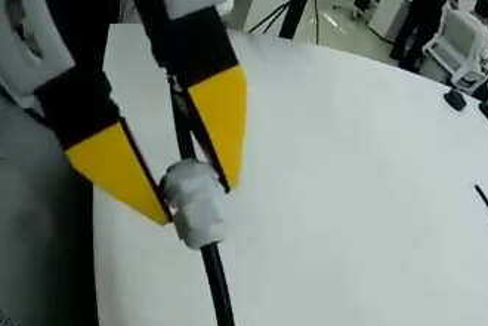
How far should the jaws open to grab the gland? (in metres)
around 0.019 metres

